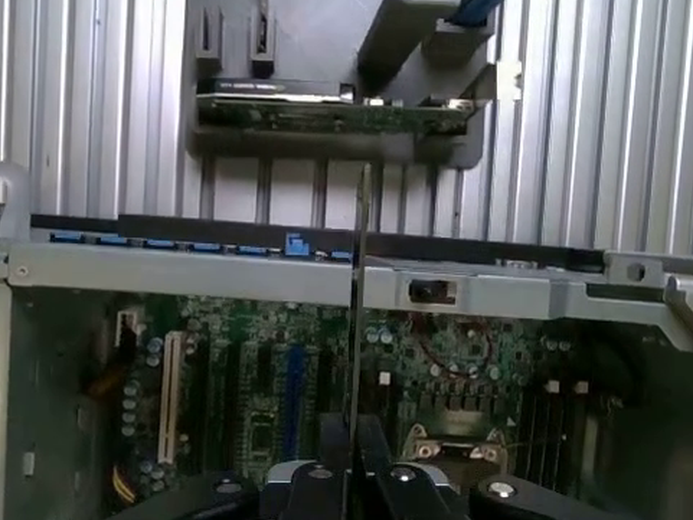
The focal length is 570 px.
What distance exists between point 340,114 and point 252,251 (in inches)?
4.28

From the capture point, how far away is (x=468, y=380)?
400 mm

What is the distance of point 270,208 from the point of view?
0.40 metres

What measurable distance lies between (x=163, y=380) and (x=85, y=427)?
55 mm

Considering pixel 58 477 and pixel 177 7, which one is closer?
pixel 58 477

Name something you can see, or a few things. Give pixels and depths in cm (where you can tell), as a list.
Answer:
- ram (360, 290)
- upright green expansion card (332, 110): 32.6 cm
- grey parts holder (317, 45): 38.9 cm
- slatted counter (45, 59): 37.2 cm

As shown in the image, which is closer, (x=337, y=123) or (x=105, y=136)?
(x=337, y=123)

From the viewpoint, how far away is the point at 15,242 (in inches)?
8.58

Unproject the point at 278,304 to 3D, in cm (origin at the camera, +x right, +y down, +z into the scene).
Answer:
(-4.6, 3.0, 38.2)

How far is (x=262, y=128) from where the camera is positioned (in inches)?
14.69

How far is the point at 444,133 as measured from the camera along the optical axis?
368mm

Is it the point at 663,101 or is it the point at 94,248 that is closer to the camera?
the point at 94,248

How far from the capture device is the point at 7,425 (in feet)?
0.74

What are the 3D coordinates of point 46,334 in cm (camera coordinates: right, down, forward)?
(-14.3, 3.6, 26.0)

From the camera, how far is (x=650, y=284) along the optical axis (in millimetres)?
266

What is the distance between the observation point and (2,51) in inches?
14.49

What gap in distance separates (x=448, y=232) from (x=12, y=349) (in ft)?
0.95

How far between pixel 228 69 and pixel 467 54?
0.16 meters
